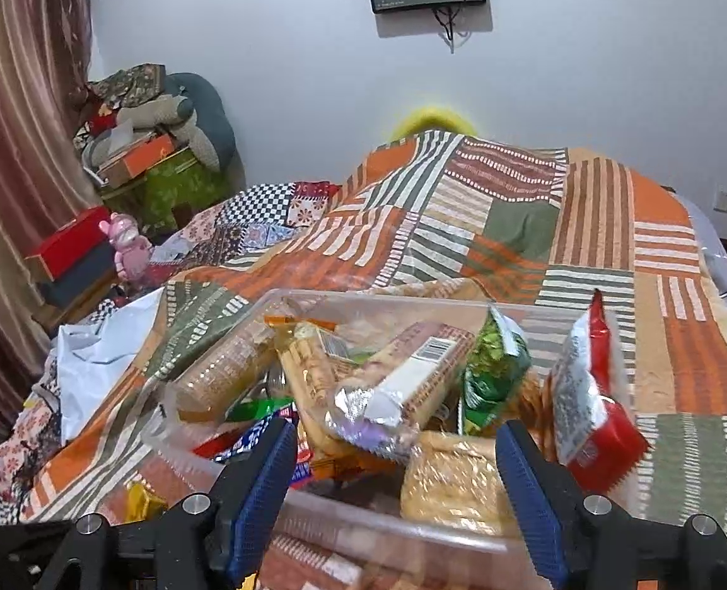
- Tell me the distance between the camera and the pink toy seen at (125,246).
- 92.2 centimeters
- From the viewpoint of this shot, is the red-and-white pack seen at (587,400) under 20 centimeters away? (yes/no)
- yes
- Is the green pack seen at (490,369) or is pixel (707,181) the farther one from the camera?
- pixel (707,181)
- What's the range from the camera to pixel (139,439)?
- 28.3 centimeters
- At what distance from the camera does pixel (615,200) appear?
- 50.2 centimeters
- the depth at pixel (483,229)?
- 51.0 centimeters
